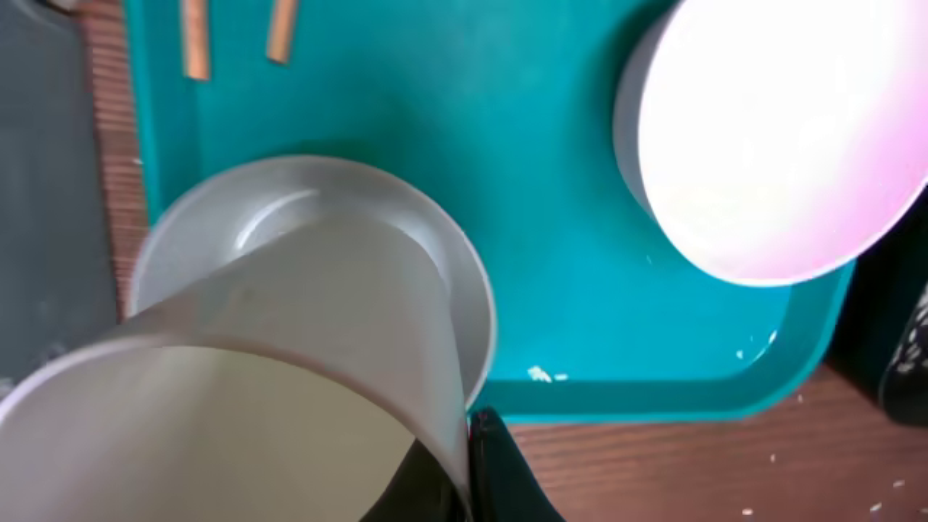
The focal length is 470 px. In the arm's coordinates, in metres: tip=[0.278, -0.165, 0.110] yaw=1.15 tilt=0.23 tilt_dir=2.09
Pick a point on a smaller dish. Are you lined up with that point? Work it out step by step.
Smaller dish: at (276, 195)
Spot straight below the gripper: (426, 267)
Error right in the image ≈ -0.054 m
Error up in the image ≈ 0.036 m
Image right, in the arm's axes = (cos(yaw), sin(yaw)) = (cos(1.15), sin(1.15)) = (0.408, 0.913)
Image up, in the arm's axes = (-sin(yaw), cos(yaw)) = (-0.913, 0.408)
Move = error right × image right + error up × image up = -0.054 × (0.408, 0.913) + 0.036 × (-0.913, 0.408) = (-0.055, -0.035) m
Goal = tip + move = (0.278, -0.165) + (-0.055, -0.035) = (0.223, -0.200) m
Distance to move = √((-0.055)² + (-0.035)²) = 0.065 m
Lined up (within 0.02 m)? 0.065 ≥ 0.02, so no
